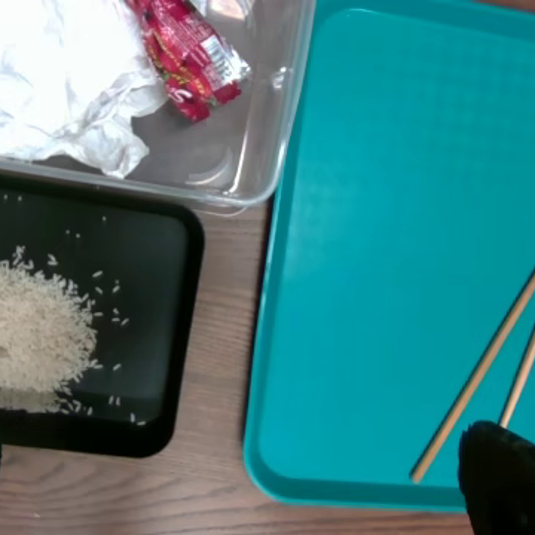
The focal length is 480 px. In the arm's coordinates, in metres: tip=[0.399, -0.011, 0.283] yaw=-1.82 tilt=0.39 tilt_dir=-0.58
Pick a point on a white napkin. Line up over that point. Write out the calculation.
White napkin: pixel (57, 67)
Where the gripper would land: (181, 281)
Error right in the picture ≈ -0.087 m
Error up in the picture ≈ 0.150 m
Picture right, in the arm's axes = (cos(yaw), sin(yaw)) = (cos(-1.82), sin(-1.82)) = (-0.247, -0.969)
Picture up, in the arm's axes = (-sin(yaw), cos(yaw)) = (0.969, -0.247)
Move = error right * picture right + error up * picture up = -0.087 * (-0.247, -0.969) + 0.150 * (0.969, -0.247) = (0.167, 0.047) m
Target = tip + move = (0.399, -0.011) + (0.167, 0.047) = (0.566, 0.036) m
Length of the move = sqrt(0.167^2 + 0.047^2) = 0.173 m
Lined up before the move (within 0.02 m)? 0.173 >= 0.02, so no
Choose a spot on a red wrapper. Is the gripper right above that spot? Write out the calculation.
Red wrapper: pixel (202, 67)
Where the gripper would land: (181, 281)
Error right in the picture ≈ 0.013 m
Error up in the picture ≈ 0.155 m
Picture right, in the arm's axes = (cos(yaw), sin(yaw)) = (cos(-1.82), sin(-1.82)) = (-0.247, -0.969)
Picture up, in the arm's axes = (-sin(yaw), cos(yaw)) = (0.969, -0.247)
Move = error right * picture right + error up * picture up = 0.013 * (-0.247, -0.969) + 0.155 * (0.969, -0.247) = (0.147, -0.051) m
Target = tip + move = (0.399, -0.011) + (0.147, -0.051) = (0.546, -0.062) m
Length of the move = sqrt(0.147^2 + (-0.051)^2) = 0.156 m
Lined up (within 0.02 m)? 0.156 >= 0.02, so no
